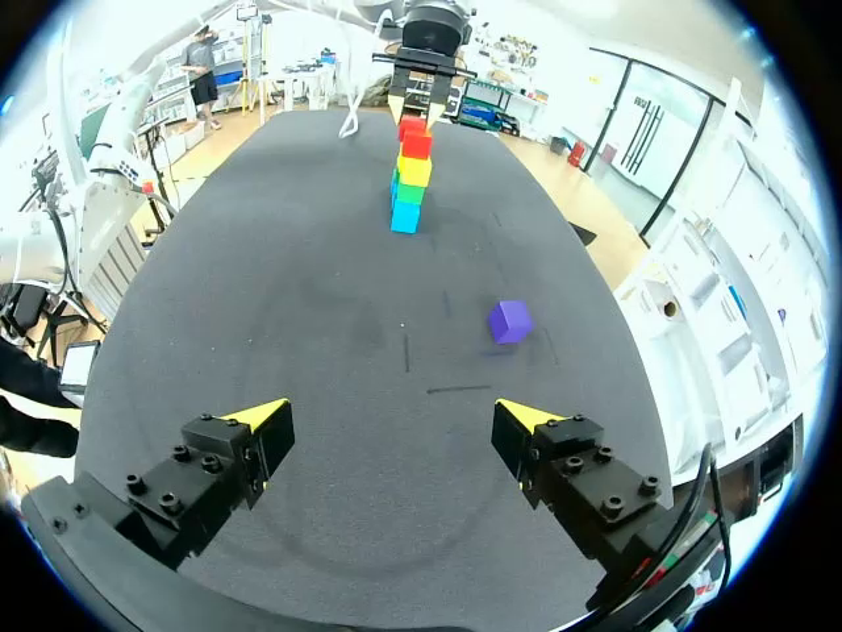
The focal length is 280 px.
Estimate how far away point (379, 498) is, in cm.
15.9
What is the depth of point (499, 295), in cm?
29.3
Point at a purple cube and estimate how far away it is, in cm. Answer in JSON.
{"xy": [509, 319], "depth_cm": 24.2}
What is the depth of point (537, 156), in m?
3.069
